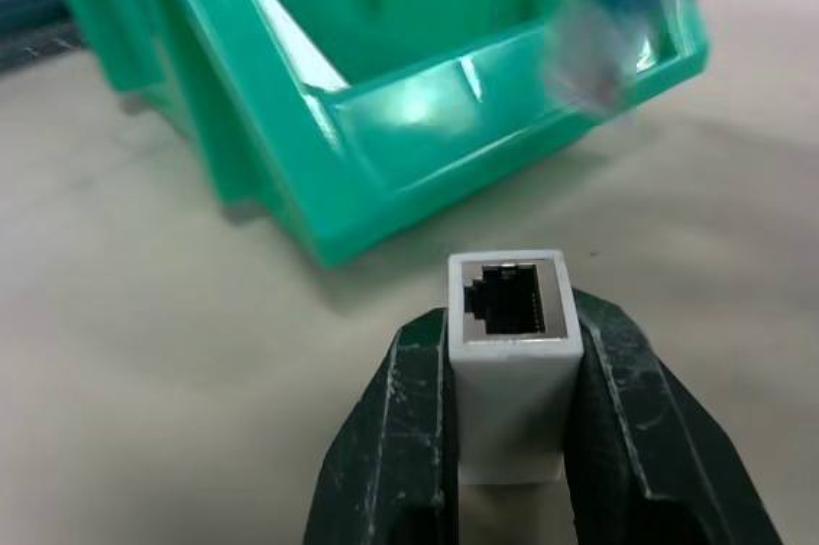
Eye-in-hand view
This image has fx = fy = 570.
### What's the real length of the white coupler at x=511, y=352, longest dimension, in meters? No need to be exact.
0.04 meters

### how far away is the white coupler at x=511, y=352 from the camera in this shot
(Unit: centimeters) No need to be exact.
7 centimeters

